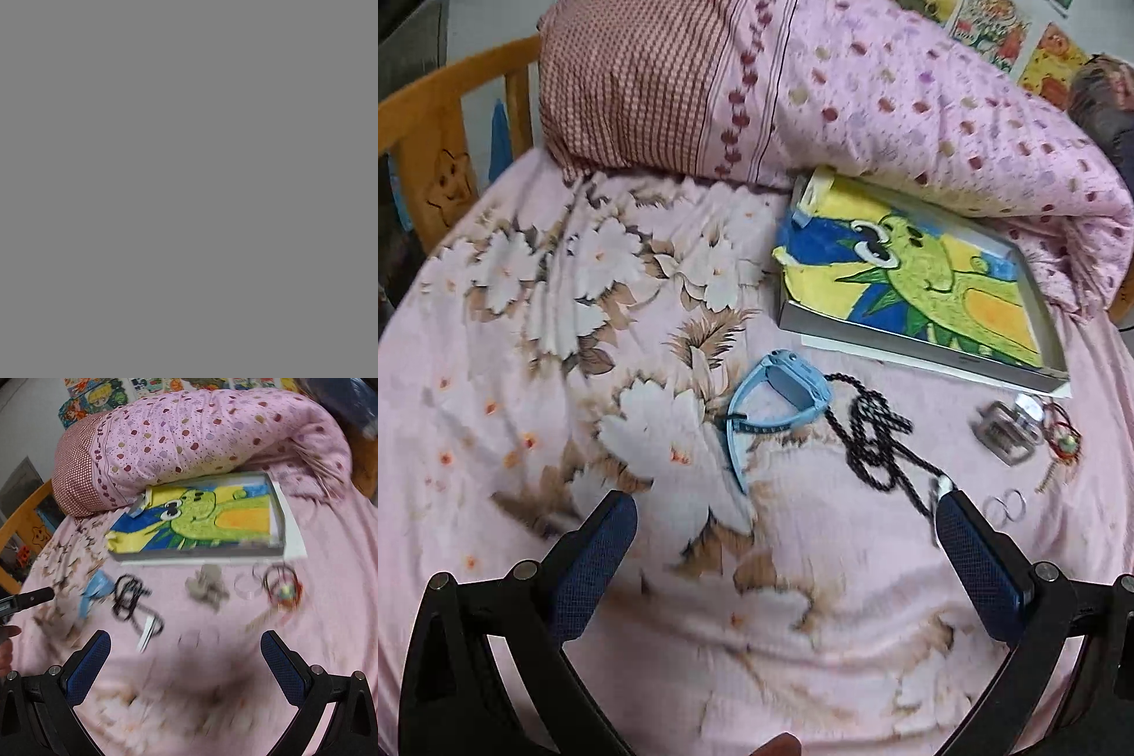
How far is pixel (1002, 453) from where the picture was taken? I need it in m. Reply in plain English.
In this image, the depth of pixel (1002, 453) is roughly 0.267 m.

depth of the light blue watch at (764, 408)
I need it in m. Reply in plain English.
Seen from the camera, the light blue watch at (764, 408) lies at a depth of 0.256 m.

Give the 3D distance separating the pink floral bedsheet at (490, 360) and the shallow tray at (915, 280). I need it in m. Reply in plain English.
Between the pink floral bedsheet at (490, 360) and the shallow tray at (915, 280), the distance is 0.424 m.

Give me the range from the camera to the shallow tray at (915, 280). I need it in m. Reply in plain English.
As far as I can tell, the shallow tray at (915, 280) is 0.367 m from the camera.

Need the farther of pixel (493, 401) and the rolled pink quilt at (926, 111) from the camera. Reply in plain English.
Seen from the camera, of pixel (493, 401) and the rolled pink quilt at (926, 111) the further one is the rolled pink quilt at (926, 111).

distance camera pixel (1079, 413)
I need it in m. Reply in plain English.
Pixel (1079, 413) has a depth from the camera of 0.308 m.

